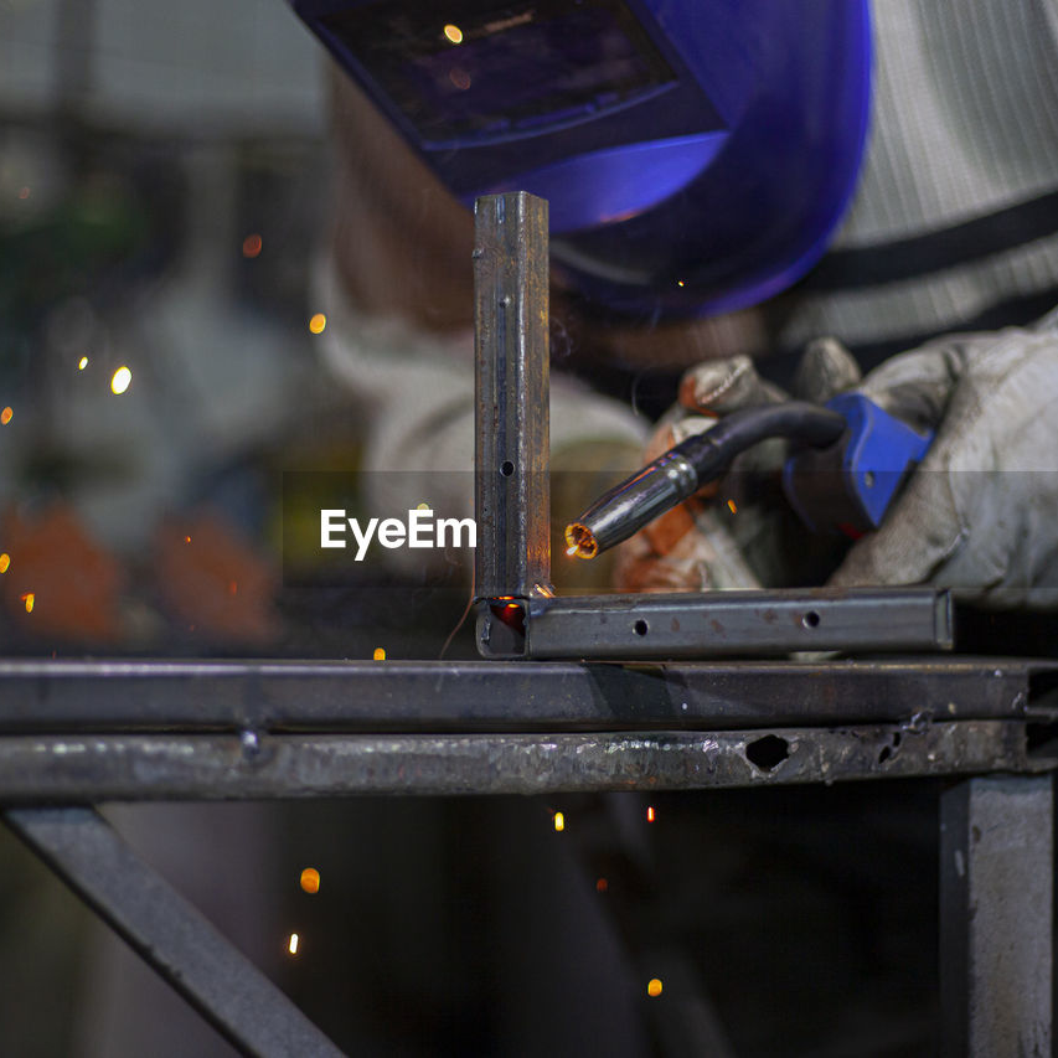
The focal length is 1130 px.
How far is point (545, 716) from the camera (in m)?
0.382
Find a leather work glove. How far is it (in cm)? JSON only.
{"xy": [1023, 464], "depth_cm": 57.3}
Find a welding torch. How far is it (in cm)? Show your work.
Position in the image: (814, 473)
Opposite edges: (566, 530), (930, 437)
Size in the image = sqrt((930 - 566)^2 + (530 - 437)^2) = 376 px
Real size: about 18.4 cm
Depth = focal length * real size / size in the image = 1130 * 18.4 / 376 = 55.3 cm
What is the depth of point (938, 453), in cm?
56.5
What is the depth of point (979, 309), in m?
0.636
